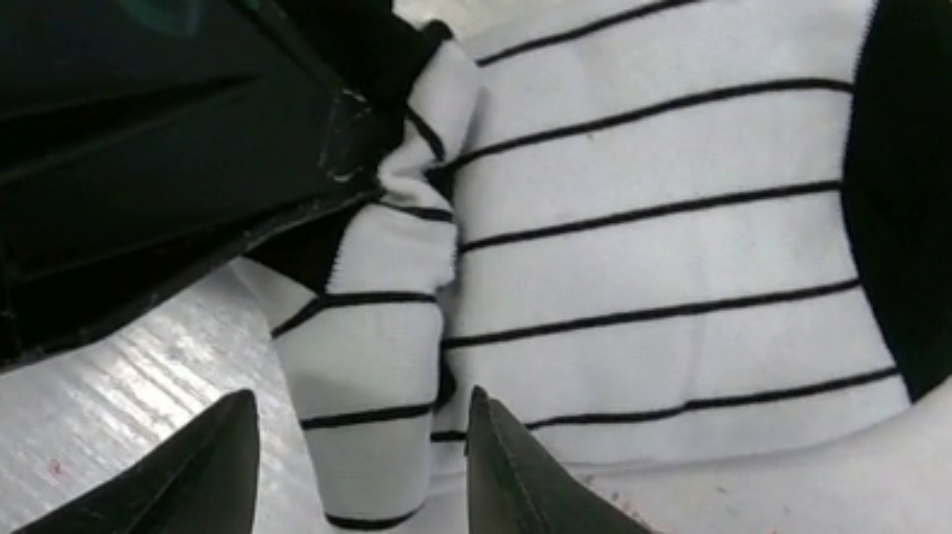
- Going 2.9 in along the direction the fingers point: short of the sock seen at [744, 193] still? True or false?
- false
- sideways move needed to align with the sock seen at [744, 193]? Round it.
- Best guess: 3 in to the right.
